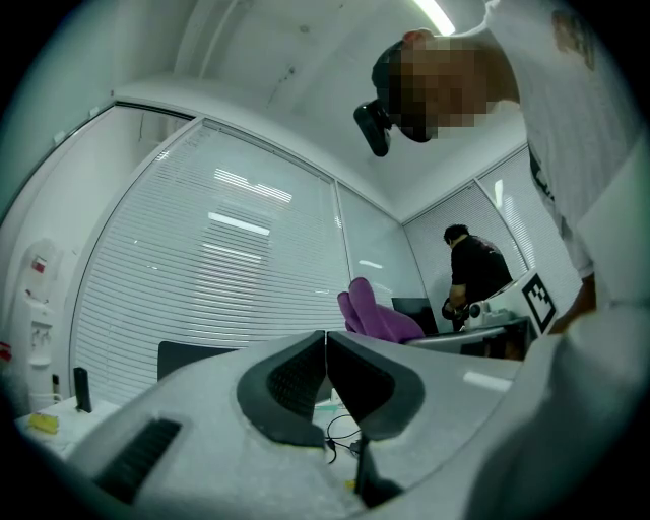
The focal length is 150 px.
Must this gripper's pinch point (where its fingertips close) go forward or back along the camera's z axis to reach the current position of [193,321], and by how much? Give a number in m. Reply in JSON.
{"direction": "forward", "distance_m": 0.294}

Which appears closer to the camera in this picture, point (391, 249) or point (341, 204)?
point (341, 204)

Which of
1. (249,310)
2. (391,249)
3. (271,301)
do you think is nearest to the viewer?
(249,310)

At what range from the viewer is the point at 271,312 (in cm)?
59.2

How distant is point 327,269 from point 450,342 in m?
0.789

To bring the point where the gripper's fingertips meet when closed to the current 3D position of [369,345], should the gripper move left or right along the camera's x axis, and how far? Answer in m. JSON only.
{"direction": "right", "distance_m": 0.018}

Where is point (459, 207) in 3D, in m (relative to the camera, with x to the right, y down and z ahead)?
(1.671, -0.624, 1.496)

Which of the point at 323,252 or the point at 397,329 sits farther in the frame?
the point at 323,252

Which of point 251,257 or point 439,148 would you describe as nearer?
point 251,257

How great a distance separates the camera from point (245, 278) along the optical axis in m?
0.586

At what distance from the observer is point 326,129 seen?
203.9cm

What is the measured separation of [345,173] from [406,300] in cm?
153.6

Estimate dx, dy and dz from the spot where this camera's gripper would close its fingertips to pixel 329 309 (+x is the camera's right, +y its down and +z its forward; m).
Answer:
(0.014, 0.215, 0.660)

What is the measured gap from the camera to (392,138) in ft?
8.274

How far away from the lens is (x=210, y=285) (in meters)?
0.491

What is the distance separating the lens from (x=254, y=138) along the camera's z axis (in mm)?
977

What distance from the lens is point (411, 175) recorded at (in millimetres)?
2161

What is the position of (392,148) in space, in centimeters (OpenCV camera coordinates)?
(132.7, -215.5, 250.6)

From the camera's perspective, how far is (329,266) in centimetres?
90.4

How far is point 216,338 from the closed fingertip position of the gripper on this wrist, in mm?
547

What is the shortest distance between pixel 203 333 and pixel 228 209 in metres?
0.558

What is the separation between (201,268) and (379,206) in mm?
1903

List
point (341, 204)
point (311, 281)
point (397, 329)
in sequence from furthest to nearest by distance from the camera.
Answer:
point (341, 204) > point (311, 281) > point (397, 329)

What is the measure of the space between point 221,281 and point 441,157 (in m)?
2.998

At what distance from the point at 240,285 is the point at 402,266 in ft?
5.050

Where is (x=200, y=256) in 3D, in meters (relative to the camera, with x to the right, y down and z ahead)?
(-0.491, -0.005, 0.506)

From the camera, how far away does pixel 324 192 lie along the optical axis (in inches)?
49.04
